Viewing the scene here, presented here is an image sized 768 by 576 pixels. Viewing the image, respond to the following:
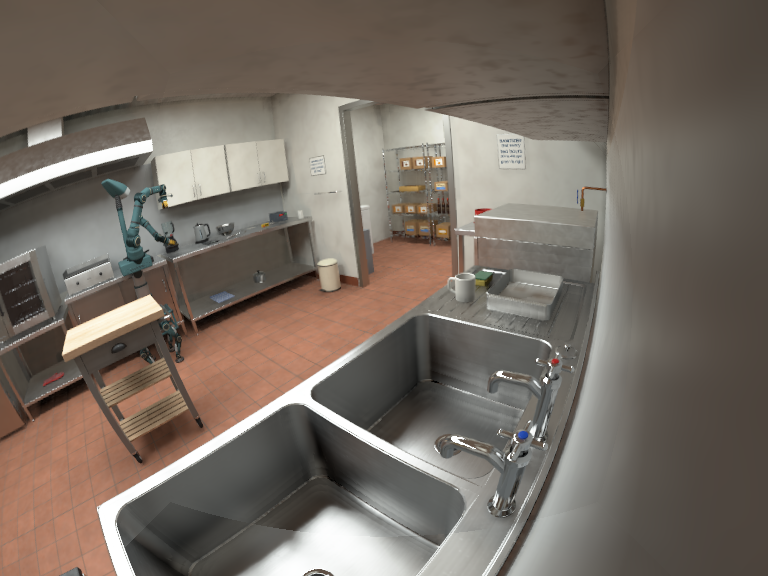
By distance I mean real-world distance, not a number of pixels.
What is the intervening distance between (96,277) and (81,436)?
1.52 m

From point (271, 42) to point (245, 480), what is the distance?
83.0 cm

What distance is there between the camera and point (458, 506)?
46.3 cm

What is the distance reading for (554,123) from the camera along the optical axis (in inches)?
24.02

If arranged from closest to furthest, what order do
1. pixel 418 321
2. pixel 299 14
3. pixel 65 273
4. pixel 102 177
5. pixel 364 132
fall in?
1. pixel 299 14
2. pixel 418 321
3. pixel 65 273
4. pixel 102 177
5. pixel 364 132

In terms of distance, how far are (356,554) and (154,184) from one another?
3.93m

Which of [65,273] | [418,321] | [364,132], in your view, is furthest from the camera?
[364,132]

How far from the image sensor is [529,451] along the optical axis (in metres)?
0.35

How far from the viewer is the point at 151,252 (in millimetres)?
3033

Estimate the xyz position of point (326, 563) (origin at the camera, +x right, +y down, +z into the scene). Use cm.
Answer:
(-13.5, 64.6, 53.6)

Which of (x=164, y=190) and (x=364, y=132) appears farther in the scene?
(x=364, y=132)

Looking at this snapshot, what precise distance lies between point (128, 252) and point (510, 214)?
2882 mm

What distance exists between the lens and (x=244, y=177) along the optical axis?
353.4cm

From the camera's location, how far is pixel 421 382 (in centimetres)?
117.8

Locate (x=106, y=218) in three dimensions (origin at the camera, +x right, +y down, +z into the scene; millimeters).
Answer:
(-3093, -775, 2512)

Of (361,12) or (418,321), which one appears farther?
(418,321)

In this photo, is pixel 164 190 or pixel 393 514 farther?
pixel 164 190

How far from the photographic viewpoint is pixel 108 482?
1179mm

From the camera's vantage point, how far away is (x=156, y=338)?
146.3 cm

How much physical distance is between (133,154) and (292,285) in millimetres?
2699

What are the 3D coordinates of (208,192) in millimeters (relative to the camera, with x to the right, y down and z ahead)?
(-2058, -1120, 3206)

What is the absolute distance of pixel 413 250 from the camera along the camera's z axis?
5.34 meters

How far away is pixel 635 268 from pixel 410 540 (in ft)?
2.56
